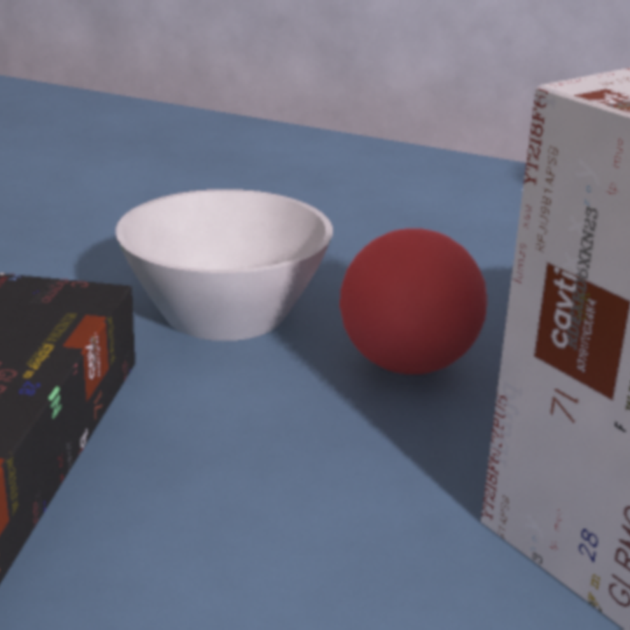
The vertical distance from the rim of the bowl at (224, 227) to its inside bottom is 0.03m.
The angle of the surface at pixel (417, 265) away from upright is 54°.
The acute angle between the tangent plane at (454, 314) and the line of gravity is 14°.
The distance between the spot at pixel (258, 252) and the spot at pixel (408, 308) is 0.12m.
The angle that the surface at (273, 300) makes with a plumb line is 27°.
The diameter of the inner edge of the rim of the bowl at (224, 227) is 0.09m.
